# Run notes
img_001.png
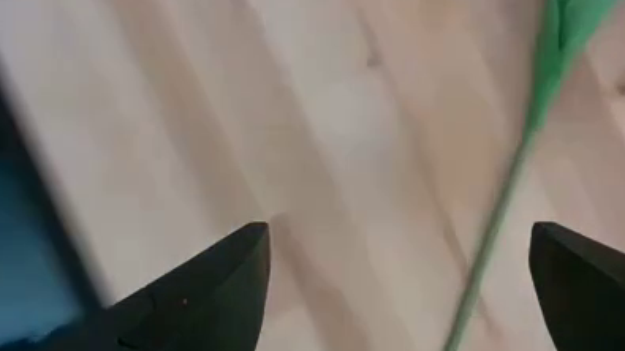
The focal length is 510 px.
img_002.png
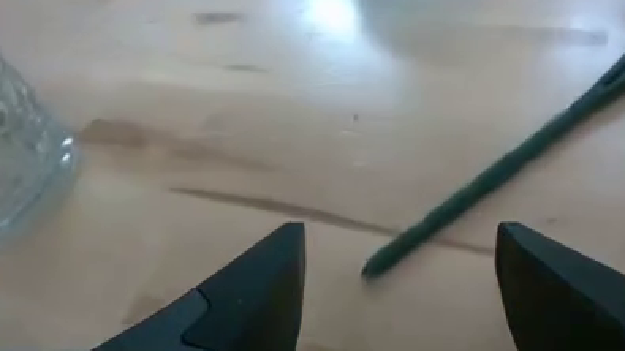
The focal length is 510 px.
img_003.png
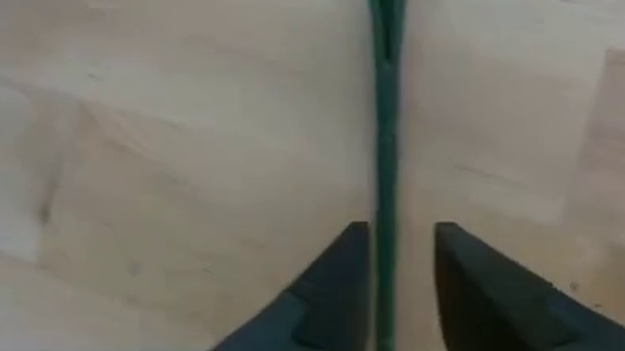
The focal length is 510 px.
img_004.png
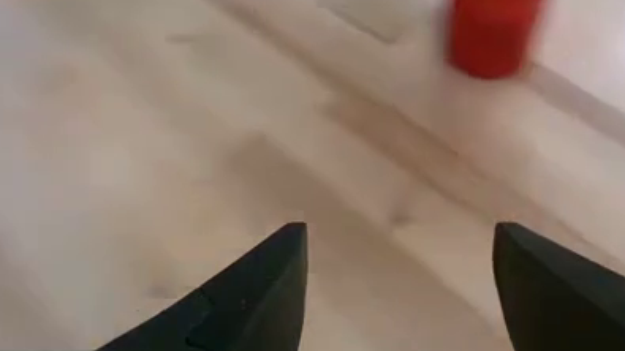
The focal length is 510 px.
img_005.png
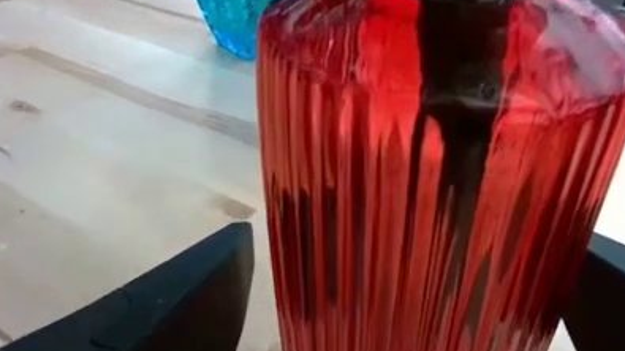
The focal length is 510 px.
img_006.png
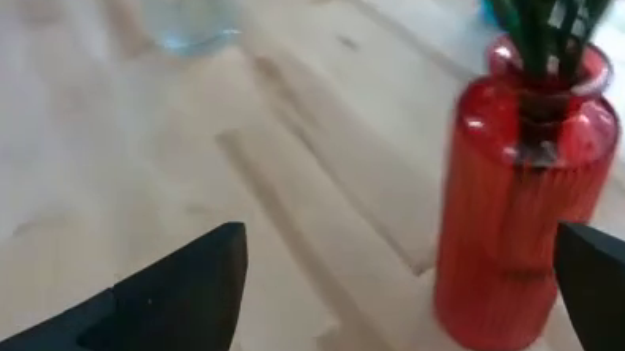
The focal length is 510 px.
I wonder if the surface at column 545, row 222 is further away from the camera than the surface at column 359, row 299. No
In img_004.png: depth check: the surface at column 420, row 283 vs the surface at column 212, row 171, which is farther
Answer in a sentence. The surface at column 212, row 171 is more distant.
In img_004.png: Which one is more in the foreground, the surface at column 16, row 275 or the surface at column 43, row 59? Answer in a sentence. The closer one is the surface at column 16, row 275.
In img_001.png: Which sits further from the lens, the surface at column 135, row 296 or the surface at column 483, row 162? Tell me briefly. the surface at column 483, row 162
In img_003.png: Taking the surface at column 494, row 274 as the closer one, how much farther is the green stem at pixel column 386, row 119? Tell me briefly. Estimated 4.4 cm.
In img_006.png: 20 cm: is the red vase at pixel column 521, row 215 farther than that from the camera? No
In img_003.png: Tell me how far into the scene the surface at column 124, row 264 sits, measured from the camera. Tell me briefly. Depth: 13.7 cm.
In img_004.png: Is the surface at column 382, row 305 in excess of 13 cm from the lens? Yes
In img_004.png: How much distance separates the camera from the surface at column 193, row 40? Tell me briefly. Roughly 33.1 cm.
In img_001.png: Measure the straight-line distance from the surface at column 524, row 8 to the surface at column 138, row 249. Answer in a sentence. I'd say 23.1 cm.
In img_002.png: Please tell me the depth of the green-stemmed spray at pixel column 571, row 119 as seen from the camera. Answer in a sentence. It's roughly 14.1 cm from the lens.
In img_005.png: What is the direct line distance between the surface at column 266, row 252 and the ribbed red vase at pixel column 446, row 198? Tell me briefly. 14.2 cm
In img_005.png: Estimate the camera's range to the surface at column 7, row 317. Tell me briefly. Approximately 17.4 cm.
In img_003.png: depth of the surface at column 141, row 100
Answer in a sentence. It's 13.6 cm away.
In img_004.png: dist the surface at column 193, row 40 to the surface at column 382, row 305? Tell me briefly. About 20.3 cm, straight-line.
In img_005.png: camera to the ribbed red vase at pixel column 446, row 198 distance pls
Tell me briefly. Estimated at 5.8 cm.
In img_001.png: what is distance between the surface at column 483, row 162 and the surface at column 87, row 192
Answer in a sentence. They're about 20.7 cm apart.
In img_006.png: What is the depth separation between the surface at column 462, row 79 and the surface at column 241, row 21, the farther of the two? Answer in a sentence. It's 8.8 cm farther away.
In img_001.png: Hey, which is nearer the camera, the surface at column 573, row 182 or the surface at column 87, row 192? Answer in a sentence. Pretty sure it's the surface at column 573, row 182.
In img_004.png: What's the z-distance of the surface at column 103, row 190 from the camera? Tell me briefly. Looks like 29.3 cm.
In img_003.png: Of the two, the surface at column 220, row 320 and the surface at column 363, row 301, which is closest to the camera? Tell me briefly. Should be the surface at column 363, row 301.
